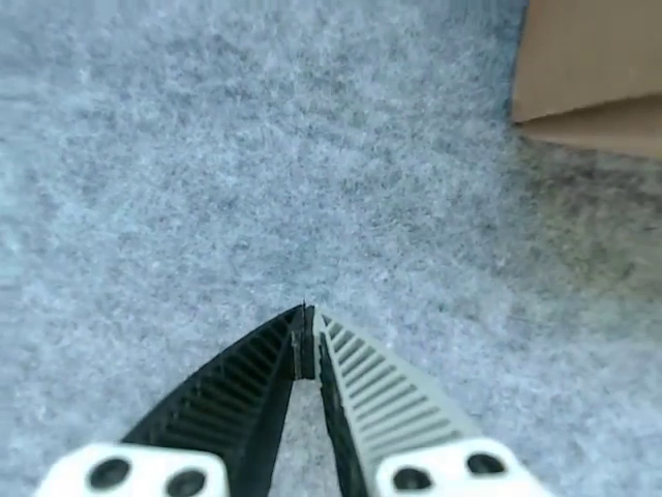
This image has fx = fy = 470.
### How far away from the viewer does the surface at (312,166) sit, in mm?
119 mm or so.

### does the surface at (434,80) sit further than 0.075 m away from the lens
Yes

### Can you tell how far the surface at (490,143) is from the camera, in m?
Roughly 0.117 m from the viewpoint.

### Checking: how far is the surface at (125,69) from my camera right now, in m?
Looks like 0.114 m.

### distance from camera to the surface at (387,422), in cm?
Looks like 8.4 cm.

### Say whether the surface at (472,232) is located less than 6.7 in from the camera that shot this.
Yes

